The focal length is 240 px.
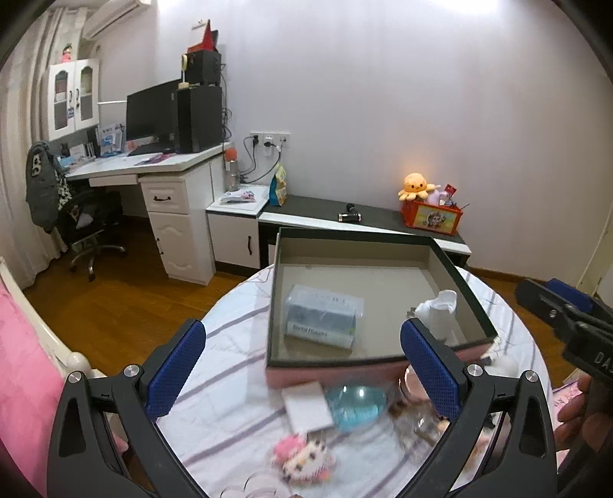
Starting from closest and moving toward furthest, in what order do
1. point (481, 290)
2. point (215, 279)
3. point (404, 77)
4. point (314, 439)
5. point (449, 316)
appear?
point (314, 439) < point (449, 316) < point (481, 290) < point (404, 77) < point (215, 279)

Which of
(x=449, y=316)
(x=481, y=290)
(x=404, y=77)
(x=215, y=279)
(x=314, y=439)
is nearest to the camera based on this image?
(x=314, y=439)

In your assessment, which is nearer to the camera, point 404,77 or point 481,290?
point 481,290

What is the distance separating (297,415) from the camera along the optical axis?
0.180 metres

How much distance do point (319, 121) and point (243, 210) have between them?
658mm

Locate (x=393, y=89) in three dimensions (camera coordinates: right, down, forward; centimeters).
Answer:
(50.8, -89.0, 99.7)

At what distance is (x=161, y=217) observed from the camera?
3.492ft

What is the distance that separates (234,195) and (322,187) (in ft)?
1.731

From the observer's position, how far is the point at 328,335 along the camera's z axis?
248 millimetres

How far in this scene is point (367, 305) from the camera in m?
0.322

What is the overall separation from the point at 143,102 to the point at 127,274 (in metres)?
1.176

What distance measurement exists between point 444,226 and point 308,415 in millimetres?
1307

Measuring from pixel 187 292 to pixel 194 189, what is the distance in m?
0.595

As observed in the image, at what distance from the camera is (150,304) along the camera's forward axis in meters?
1.137

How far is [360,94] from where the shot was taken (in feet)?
3.463

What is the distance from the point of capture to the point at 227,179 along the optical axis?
1.327 metres

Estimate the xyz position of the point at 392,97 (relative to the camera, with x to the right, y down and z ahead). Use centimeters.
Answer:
(50.1, -84.8, 102.5)

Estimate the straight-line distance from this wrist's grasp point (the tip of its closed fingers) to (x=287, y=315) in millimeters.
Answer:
127

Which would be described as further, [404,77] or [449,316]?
[404,77]

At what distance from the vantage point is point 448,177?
1.200 m

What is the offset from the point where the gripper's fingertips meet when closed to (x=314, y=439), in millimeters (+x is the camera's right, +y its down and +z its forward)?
(13, 132, 30)

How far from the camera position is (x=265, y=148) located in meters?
1.311

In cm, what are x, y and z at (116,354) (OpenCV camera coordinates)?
(-92.7, 51.3, 83.1)

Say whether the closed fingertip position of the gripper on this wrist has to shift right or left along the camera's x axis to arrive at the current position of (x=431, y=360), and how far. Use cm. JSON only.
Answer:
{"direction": "right", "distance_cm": 5.1}

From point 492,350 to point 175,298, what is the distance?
139.9 cm

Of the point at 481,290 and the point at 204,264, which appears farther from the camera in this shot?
the point at 204,264

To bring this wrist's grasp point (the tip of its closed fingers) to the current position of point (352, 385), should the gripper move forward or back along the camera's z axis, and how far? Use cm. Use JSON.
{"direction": "forward", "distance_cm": 8.2}
